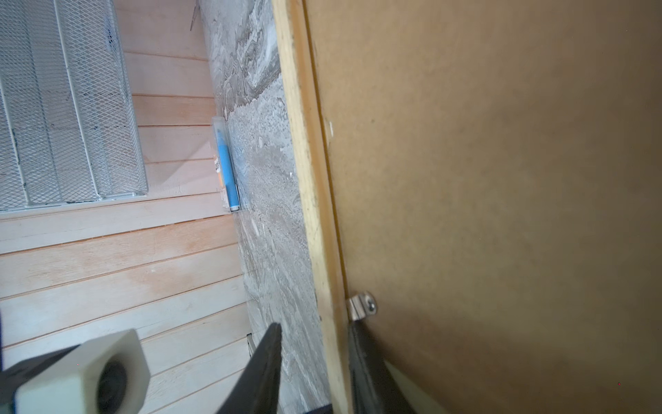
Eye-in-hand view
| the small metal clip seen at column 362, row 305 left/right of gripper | right |
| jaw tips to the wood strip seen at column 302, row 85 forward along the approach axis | 3.2 centimeters |
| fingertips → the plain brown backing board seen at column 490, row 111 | 9.1 centimeters |
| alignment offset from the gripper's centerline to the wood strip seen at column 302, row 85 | left by 0.3 centimeters, then up by 8.6 centimeters |
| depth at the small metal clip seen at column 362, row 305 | 8.5 centimeters |
